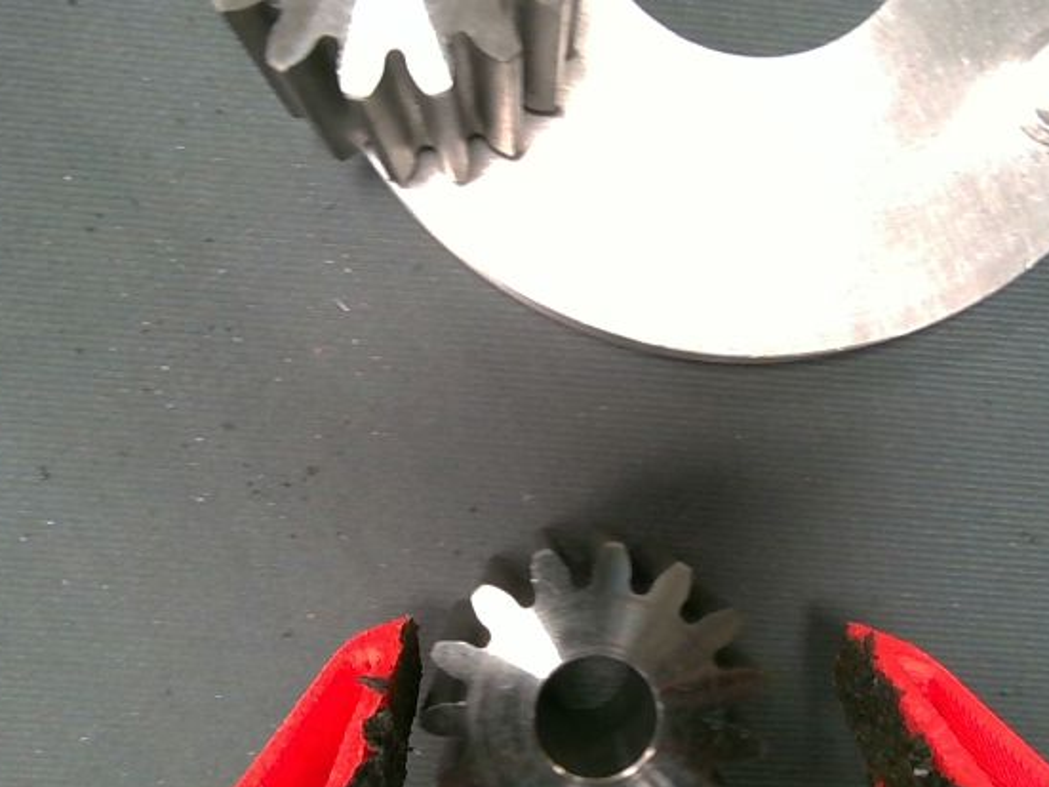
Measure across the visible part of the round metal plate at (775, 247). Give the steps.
Actual span ~ 4.4 cm
Edges: (775, 58), (775, 357)
Apparent span = 357 - 58 = 299 px
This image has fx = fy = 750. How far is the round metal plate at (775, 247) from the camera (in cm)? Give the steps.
Depth = focal length * actual span / apparent span = 750 * 4.4 / 299 = 11.0 cm
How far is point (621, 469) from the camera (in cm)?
11.6
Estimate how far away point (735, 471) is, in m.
0.117
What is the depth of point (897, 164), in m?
0.109
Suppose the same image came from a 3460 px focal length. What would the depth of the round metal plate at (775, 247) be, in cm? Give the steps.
Depth = focal length * actual span / apparent span = 3460 * 4.4 / 299 = 50.9 cm
